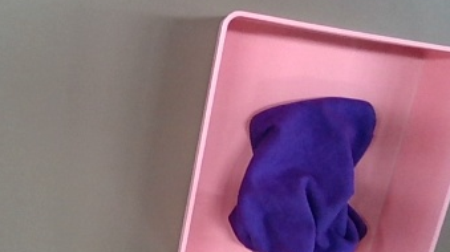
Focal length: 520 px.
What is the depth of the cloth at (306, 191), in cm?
54.3
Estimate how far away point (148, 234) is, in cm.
59.3
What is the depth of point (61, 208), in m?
0.585
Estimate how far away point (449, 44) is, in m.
0.540
